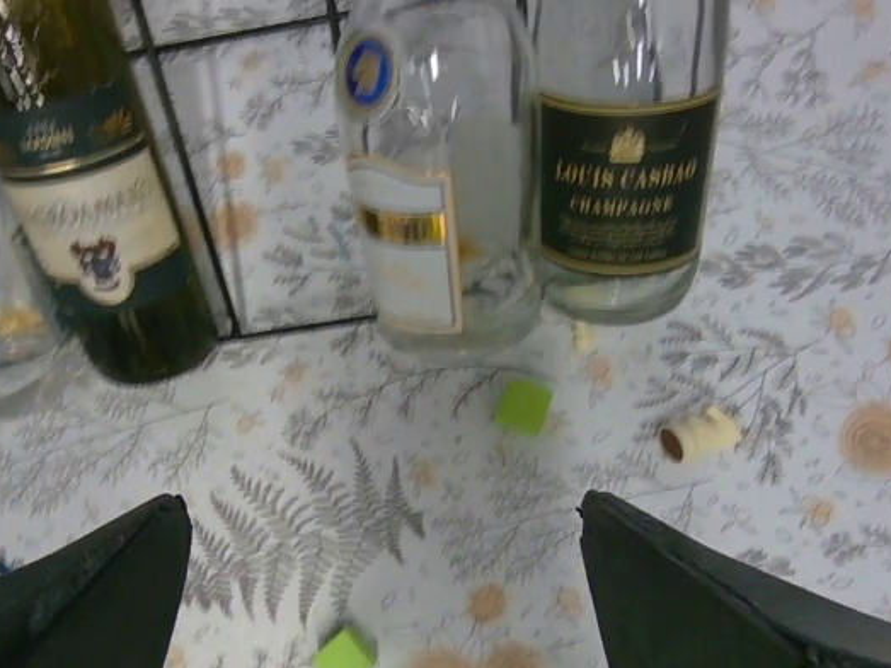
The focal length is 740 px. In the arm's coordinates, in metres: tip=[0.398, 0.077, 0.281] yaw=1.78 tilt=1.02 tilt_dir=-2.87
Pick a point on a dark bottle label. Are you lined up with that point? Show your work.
Dark bottle label: at (622, 152)
Spot straight below the gripper: (433, 517)
Offset right in the image ≈ 0.087 m
Offset up in the image ≈ 0.153 m
Image right, in the arm's axes = (cos(yaw), sin(yaw)) = (cos(1.78), sin(1.78)) = (-0.208, 0.978)
Image up, in the arm's axes = (-sin(yaw), cos(yaw)) = (-0.978, -0.208)
Move = offset right × image right + offset up × image up = 0.087 × (-0.208, 0.978) + 0.153 × (-0.978, -0.208) = (-0.168, 0.053) m
Target = tip + move = (0.398, 0.077) + (-0.168, 0.053) = (0.230, 0.130) m
Distance to move = √((-0.168)² + 0.053²) = 0.176 m
Lined up (within 0.02 m)? 0.176 ≥ 0.02, so no
